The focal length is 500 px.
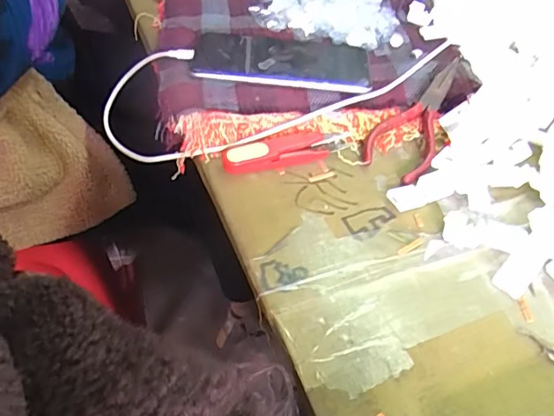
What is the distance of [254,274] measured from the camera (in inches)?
13.17

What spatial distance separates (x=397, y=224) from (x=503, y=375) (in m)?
0.12

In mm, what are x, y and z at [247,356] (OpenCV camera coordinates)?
(-45, 231, 774)

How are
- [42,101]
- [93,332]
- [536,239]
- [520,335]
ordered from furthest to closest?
[42,101], [536,239], [520,335], [93,332]

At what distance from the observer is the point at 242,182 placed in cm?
39.0

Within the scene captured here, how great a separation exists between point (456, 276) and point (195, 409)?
0.21m

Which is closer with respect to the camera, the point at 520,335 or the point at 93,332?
the point at 93,332

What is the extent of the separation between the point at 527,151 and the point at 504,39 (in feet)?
0.56

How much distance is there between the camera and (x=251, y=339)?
820mm

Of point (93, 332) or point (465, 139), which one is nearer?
point (93, 332)

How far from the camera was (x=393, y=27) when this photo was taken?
52.2 cm

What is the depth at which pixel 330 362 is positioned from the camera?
0.30 meters

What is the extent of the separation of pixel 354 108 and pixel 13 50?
32.5 cm

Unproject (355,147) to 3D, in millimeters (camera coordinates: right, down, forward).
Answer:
(65, -50, 418)

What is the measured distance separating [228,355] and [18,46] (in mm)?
549

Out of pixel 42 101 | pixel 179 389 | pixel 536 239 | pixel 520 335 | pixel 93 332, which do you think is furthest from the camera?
pixel 42 101

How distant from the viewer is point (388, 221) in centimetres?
37.2

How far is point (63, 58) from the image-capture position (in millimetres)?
636

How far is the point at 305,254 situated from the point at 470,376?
5.01 inches

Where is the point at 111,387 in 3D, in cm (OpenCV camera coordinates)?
(-7.1, 7.7, 21.4)

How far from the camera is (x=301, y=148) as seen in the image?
40.6cm

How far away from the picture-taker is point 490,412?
0.28 meters
